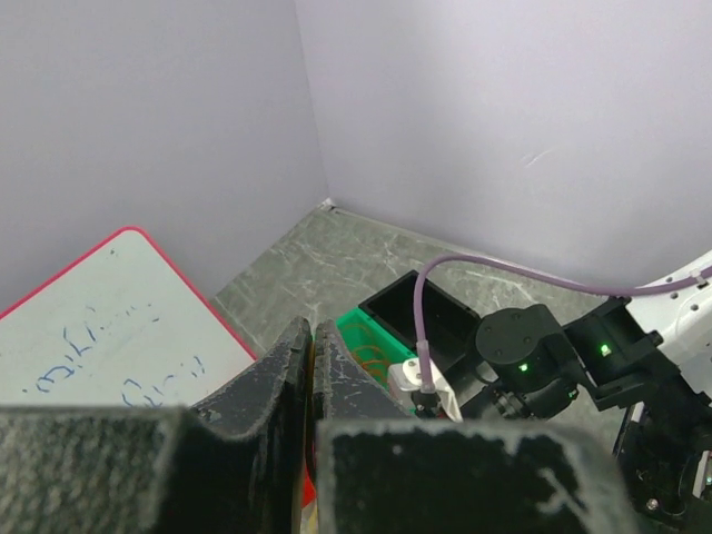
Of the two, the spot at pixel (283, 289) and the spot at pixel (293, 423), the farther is the spot at pixel (283, 289).
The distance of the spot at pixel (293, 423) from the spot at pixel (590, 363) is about 43.2 centimetres.
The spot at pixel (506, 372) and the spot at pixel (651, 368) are 12.6 centimetres apart.
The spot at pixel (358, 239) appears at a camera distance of 101.2 centimetres.
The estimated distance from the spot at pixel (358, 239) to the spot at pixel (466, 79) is 37.7 centimetres.
